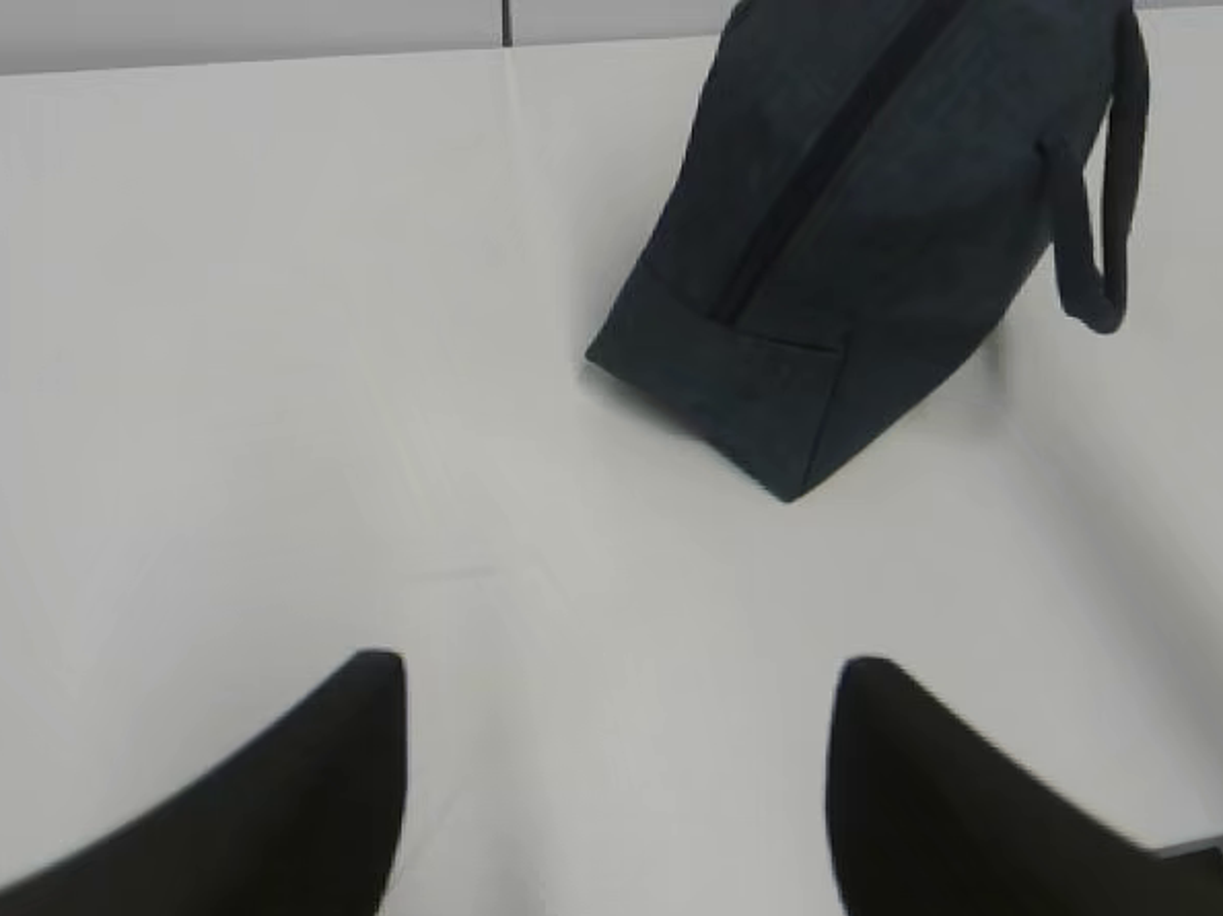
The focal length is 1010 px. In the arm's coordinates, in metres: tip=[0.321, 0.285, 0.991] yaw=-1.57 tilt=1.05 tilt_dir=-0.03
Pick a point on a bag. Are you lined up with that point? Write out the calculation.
Bag: at (880, 180)
Going straight down, the gripper lands: below the picture
Gap right in the picture ~ 0.074 m
Gap up in the picture ~ 0.187 m
Picture right, in the arm's axes = (cos(yaw), sin(yaw)) = (cos(-1.57), sin(-1.57)) = (0.001, -1.000)
Picture up, in the arm's axes = (-sin(yaw), cos(yaw)) = (1.000, 0.001)
Move = gap right * picture right + gap up * picture up = 0.074 * (0.001, -1.000) + 0.187 * (1.000, 0.001) = (0.187, -0.074) m
Target = tip + move = (0.321, 0.285) + (0.187, -0.074) = (0.508, 0.211) m
Distance to move = sqrt(0.187**2 + (-0.074)**2) = 0.201 m
Lined up (within 0.02 m)? 0.201 >= 0.02, so no
